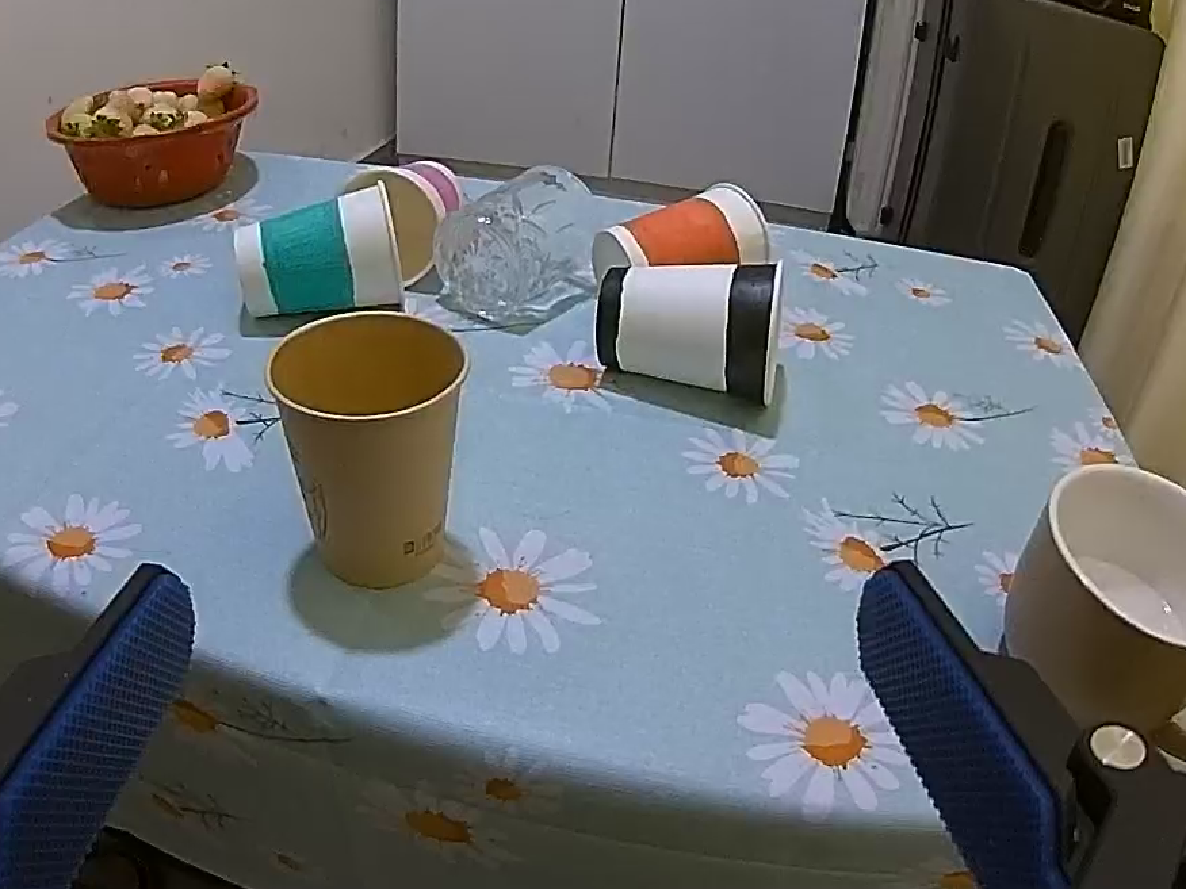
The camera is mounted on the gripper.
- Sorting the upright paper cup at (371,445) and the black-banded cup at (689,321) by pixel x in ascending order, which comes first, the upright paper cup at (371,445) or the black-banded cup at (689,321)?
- the upright paper cup
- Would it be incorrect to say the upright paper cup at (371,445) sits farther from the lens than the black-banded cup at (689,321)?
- yes
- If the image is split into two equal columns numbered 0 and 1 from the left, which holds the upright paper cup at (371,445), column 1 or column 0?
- column 0
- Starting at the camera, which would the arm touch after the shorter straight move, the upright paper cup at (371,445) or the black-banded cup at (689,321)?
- the upright paper cup
